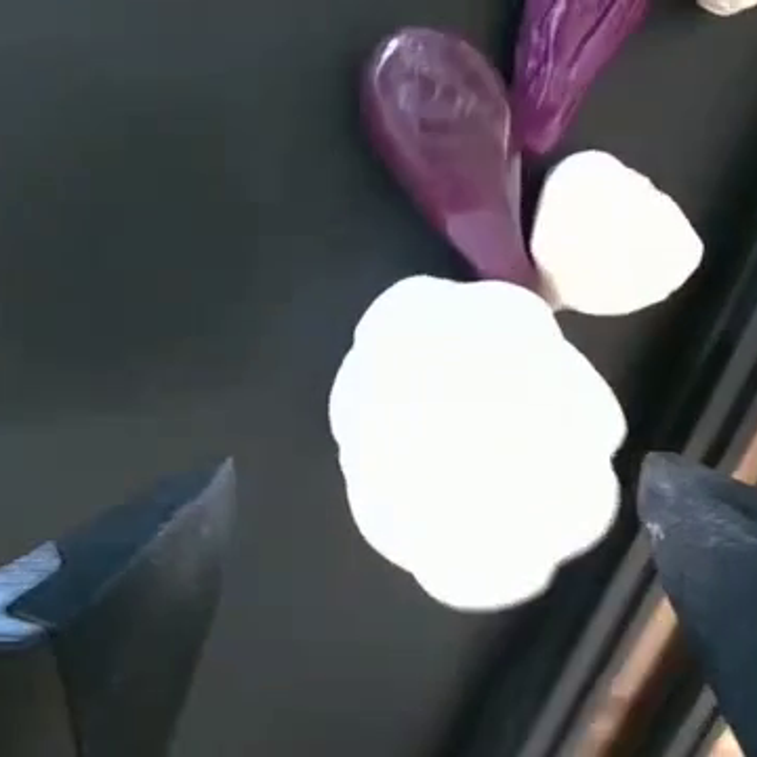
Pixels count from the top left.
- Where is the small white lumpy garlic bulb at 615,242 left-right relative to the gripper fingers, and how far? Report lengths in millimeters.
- right by 37 millimeters
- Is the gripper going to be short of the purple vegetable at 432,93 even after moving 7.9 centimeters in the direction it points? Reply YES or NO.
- NO
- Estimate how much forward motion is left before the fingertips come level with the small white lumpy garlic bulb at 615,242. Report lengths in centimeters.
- 5.1 centimeters
